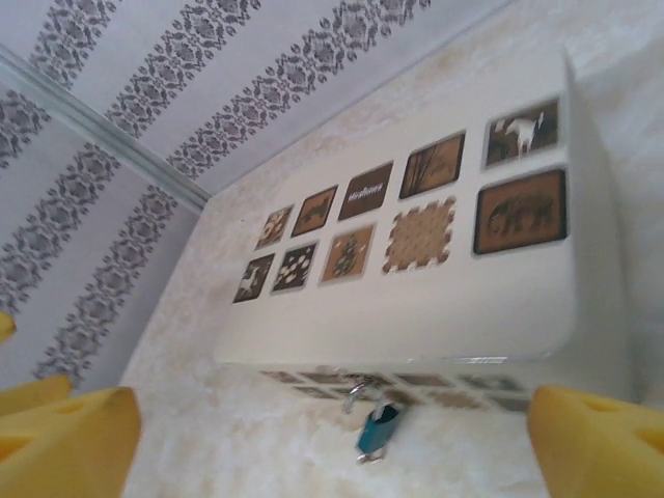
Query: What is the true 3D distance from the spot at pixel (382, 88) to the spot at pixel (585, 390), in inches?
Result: 18.7 inches
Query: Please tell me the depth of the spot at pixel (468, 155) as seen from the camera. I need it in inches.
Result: 8.4 inches
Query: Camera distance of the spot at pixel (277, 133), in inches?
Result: 28.2 inches
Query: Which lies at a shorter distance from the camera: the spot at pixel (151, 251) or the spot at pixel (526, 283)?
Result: the spot at pixel (526, 283)
